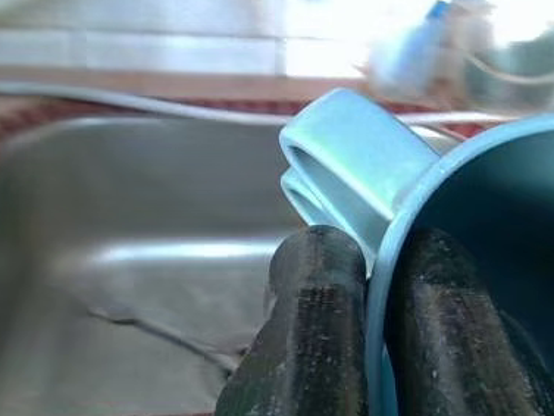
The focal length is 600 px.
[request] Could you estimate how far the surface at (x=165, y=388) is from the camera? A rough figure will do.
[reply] ~46 centimetres
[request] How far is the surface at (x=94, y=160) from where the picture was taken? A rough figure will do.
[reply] ~51 centimetres
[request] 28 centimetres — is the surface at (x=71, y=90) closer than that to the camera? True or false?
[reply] False
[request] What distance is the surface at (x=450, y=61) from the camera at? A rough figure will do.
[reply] ~51 centimetres
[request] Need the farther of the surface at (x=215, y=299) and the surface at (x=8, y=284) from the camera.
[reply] The surface at (x=215, y=299)
